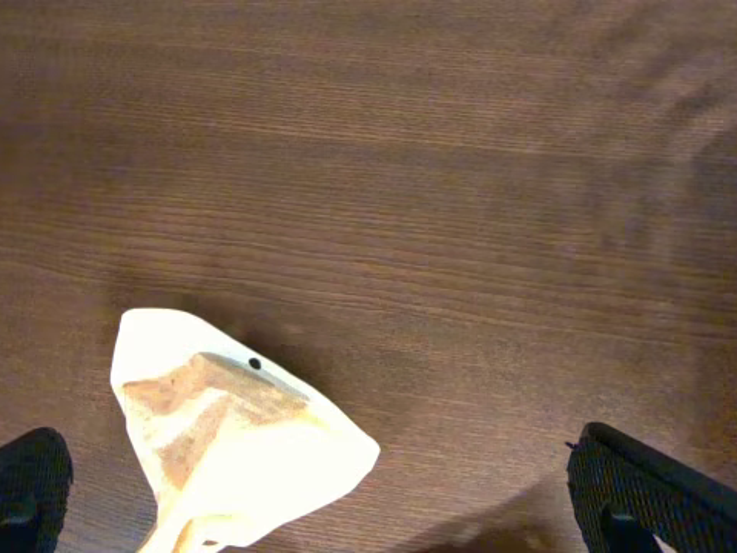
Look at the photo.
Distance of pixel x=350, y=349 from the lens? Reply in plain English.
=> Pixel x=350, y=349 appears at a camera distance of 28.7 centimeters.
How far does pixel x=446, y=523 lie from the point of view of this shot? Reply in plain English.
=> From where the picture was taken, pixel x=446, y=523 is about 26.6 centimeters away.
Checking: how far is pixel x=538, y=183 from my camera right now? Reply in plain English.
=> From the lens, pixel x=538, y=183 is about 30.1 centimeters away.
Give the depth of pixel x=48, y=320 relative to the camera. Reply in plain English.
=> Pixel x=48, y=320 sits 30.0 centimeters from the camera.
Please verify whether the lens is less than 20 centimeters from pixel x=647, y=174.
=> No.
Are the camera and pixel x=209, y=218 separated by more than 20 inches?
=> No.
